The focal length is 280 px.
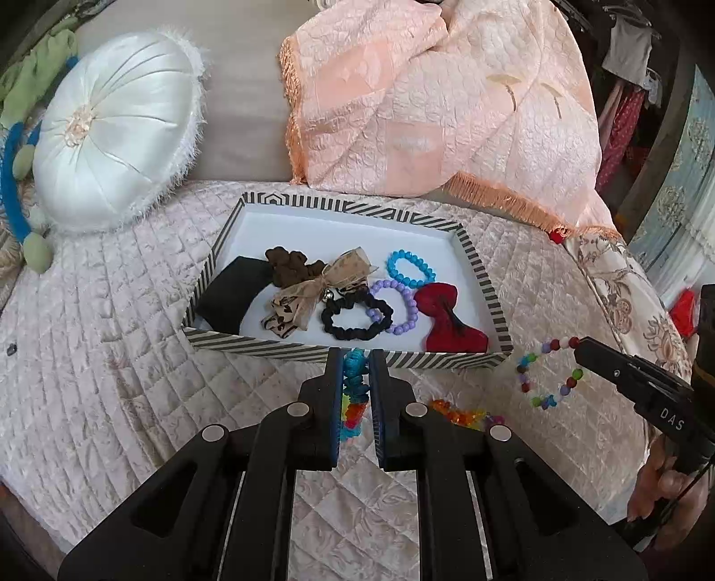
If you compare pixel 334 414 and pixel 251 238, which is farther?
pixel 251 238

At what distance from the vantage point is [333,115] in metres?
0.371

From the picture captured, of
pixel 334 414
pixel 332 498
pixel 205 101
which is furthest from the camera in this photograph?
pixel 205 101

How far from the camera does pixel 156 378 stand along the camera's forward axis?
20.2 cm

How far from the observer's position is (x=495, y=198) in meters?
0.495

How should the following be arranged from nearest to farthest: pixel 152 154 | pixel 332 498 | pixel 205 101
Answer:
pixel 332 498, pixel 152 154, pixel 205 101

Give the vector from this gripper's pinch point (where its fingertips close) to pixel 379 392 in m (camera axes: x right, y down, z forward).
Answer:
(0.009, -0.002, -0.043)

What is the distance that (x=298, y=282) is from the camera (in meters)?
0.287

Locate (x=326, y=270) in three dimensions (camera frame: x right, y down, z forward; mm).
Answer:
(-28, -23, 282)

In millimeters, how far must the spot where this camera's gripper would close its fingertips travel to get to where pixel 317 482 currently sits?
125

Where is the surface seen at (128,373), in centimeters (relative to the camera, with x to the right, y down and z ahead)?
(-22.0, 7.9, 19.2)

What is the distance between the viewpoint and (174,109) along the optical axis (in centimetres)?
27.2

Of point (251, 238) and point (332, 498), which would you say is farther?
point (251, 238)

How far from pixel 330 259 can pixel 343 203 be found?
0.300 feet

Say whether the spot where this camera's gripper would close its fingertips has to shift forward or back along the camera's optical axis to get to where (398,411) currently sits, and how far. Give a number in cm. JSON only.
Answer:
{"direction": "back", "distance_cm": 5.1}

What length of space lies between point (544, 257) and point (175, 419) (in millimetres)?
648

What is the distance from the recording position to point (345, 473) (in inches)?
7.31

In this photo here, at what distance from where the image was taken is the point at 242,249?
325 mm

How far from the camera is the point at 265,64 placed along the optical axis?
1.104ft

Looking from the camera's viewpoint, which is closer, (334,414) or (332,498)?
(334,414)

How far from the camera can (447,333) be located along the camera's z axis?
0.922ft

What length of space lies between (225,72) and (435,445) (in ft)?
1.831

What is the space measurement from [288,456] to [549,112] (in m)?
0.706

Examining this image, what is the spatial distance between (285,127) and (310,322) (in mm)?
360

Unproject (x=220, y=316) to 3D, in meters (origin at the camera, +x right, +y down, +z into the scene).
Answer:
(-0.119, 0.021, 0.226)

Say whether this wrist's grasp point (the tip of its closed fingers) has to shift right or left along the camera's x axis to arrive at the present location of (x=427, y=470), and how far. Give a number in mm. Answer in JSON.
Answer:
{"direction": "right", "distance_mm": 18}

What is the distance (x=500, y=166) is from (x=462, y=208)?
0.122 m
